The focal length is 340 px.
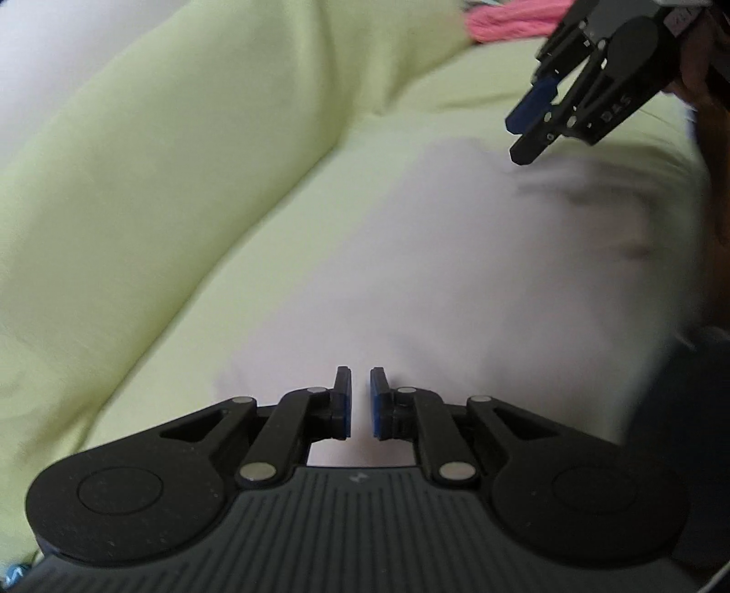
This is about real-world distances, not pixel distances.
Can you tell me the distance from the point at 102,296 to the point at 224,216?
0.254 m

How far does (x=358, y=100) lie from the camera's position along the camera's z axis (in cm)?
64.8

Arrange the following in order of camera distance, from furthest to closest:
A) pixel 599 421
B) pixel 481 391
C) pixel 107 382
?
pixel 107 382, pixel 481 391, pixel 599 421

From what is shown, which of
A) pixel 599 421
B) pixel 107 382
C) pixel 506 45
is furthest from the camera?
pixel 506 45

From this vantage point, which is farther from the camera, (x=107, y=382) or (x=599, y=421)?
(x=107, y=382)

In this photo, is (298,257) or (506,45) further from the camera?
(506,45)

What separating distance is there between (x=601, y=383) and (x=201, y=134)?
1.953ft

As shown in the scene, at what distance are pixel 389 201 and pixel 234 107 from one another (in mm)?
363

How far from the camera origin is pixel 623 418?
112 mm

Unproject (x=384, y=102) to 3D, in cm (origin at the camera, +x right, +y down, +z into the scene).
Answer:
(5.2, -40.3, 65.0)

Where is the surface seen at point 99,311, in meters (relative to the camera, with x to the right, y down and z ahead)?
(-0.431, 0.034, 0.441)

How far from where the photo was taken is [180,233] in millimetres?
501

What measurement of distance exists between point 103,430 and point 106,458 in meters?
0.570

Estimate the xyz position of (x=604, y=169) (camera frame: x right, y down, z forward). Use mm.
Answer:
(195, -97, 207)

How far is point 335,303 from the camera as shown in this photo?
277 millimetres

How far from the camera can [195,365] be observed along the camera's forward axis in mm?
352

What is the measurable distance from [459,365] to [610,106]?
0.537ft

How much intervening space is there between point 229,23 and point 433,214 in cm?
52.5

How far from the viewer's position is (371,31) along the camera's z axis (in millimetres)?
575

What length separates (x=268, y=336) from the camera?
29.9 cm

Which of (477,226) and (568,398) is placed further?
(477,226)

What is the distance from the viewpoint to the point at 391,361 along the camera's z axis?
0.208 metres

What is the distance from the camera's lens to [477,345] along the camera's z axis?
0.183m
